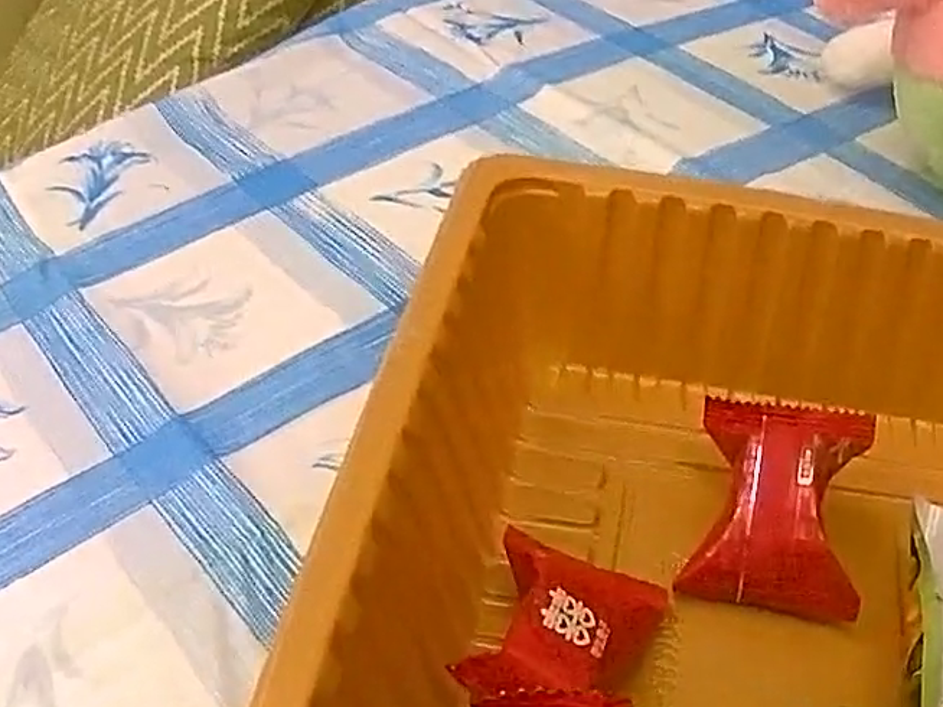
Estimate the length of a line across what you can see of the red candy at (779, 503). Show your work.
Actual size ≈ 5.8 cm
Endpoints: (765, 608), (793, 408)
Size in the image = √((793 − 765)² + (608 − 408)²) = 202 px
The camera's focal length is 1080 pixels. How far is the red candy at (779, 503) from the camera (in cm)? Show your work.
Distance = focal length × actual size ÷ size in the image = 1080 × 5.8 ÷ 202 = 31.0 cm
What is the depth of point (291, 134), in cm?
46.1
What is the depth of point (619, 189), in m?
0.326
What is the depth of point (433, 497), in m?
0.269
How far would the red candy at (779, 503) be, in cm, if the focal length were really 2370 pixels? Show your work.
Distance = focal length × actual size ÷ size in the image = 2370 × 5.8 ÷ 202 = 68.0 cm
